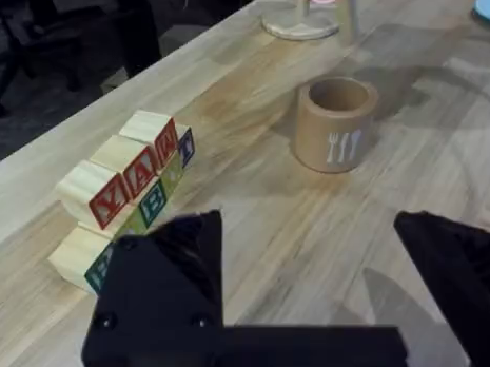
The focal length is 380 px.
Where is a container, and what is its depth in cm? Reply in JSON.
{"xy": [334, 123], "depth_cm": 27.9}
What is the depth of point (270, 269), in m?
0.263
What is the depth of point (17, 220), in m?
0.310
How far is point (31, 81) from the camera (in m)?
2.142
